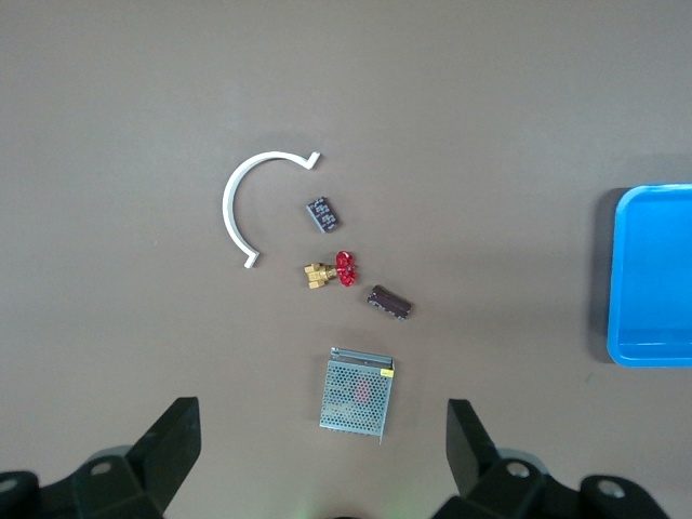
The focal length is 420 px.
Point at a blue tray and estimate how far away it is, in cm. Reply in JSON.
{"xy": [650, 321], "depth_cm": 62.7}
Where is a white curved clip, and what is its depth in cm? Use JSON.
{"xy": [229, 194], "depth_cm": 61.4}
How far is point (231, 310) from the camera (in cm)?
66.3
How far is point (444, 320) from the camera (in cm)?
64.6
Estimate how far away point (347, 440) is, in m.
0.685
